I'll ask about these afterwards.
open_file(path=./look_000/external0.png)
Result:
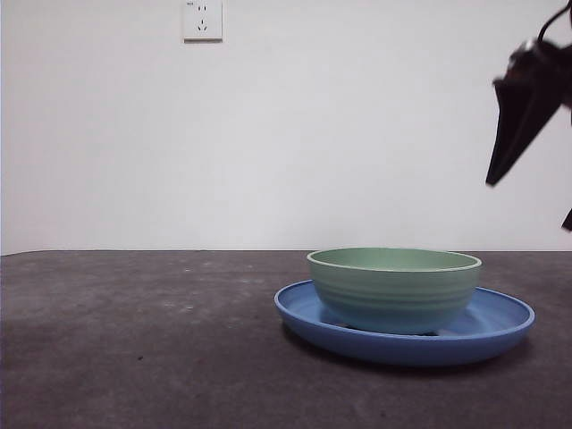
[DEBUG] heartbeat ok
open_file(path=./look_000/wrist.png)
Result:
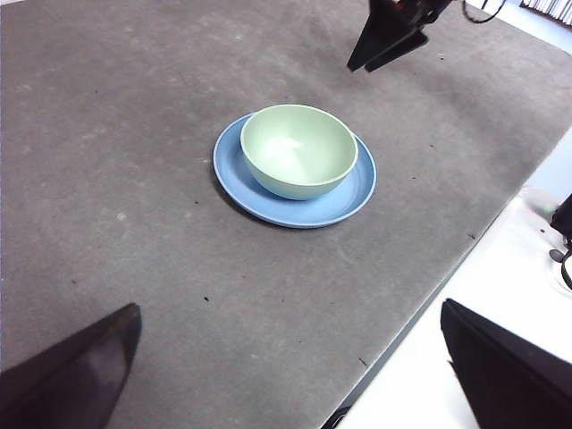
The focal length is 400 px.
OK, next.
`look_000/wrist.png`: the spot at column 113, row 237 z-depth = 16.5 inches
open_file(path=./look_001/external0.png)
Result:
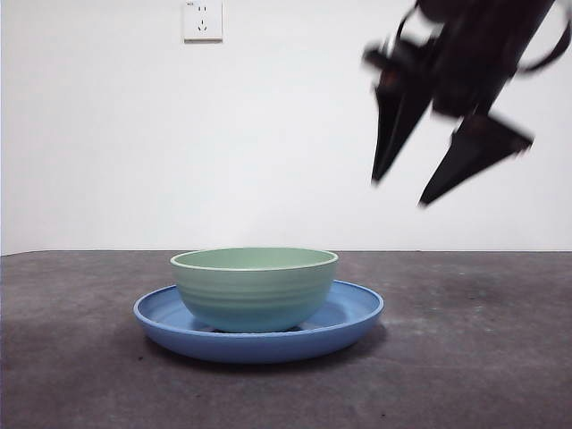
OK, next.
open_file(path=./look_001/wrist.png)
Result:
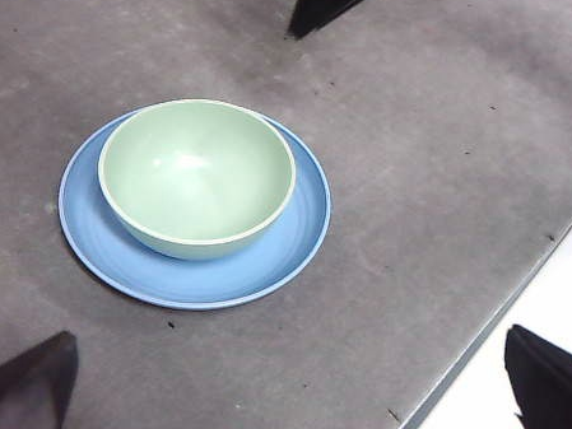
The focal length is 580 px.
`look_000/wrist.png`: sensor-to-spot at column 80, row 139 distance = 19.7 inches
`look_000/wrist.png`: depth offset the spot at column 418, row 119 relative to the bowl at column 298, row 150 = 4.1 inches
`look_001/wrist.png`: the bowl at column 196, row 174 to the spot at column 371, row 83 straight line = 8.7 inches
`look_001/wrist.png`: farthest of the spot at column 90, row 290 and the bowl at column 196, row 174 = The bowl at column 196, row 174
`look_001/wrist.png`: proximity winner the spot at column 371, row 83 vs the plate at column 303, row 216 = The plate at column 303, row 216
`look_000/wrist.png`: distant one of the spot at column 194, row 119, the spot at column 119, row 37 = The spot at column 119, row 37
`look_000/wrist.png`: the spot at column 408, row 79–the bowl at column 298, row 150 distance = 11.8 inches
